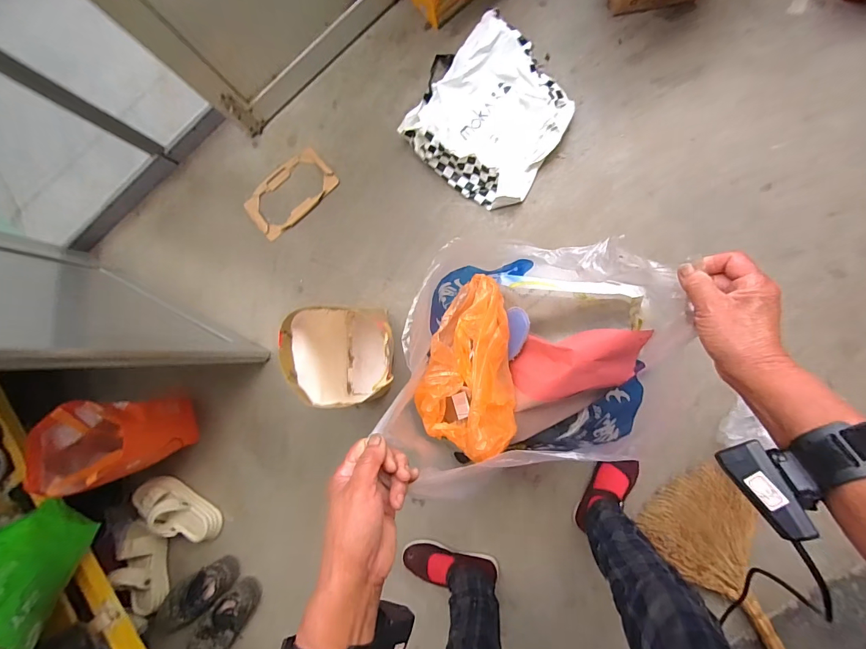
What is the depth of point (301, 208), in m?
1.103
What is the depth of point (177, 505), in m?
1.001
